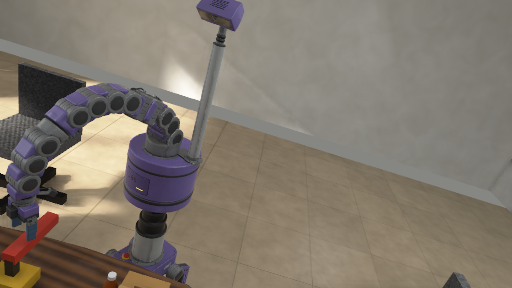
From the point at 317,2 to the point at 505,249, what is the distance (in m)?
3.88

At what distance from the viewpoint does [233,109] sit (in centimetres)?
549.9

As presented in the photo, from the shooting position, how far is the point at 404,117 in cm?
524.4

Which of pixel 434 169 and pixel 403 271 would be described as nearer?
pixel 403 271

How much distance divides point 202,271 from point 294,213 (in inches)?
49.54

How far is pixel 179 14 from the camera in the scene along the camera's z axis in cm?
501.1

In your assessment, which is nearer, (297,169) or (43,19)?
(297,169)

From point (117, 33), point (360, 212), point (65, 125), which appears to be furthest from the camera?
point (117, 33)

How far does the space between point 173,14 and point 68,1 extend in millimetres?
1620

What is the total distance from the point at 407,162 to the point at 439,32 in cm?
201.8

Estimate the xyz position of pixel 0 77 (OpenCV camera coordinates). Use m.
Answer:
(-3.181, -0.828, 4.236)

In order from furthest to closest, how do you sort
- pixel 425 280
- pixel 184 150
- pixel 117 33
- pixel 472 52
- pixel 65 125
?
pixel 117 33 > pixel 472 52 > pixel 425 280 > pixel 184 150 > pixel 65 125

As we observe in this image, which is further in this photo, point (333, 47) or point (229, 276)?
point (333, 47)

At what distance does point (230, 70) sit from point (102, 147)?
2430 mm

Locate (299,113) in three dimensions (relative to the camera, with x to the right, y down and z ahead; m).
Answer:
(0.691, -0.484, 5.403)

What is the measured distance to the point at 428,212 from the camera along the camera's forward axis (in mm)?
4252

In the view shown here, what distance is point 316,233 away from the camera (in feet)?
10.51

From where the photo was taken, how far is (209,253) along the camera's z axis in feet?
8.51

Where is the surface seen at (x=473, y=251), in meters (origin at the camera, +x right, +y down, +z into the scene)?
(2.378, 1.175, 3.720)

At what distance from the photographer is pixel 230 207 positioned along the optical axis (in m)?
3.19

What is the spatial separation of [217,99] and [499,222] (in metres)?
4.37

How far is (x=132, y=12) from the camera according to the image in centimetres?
507.4

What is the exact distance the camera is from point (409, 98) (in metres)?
5.12
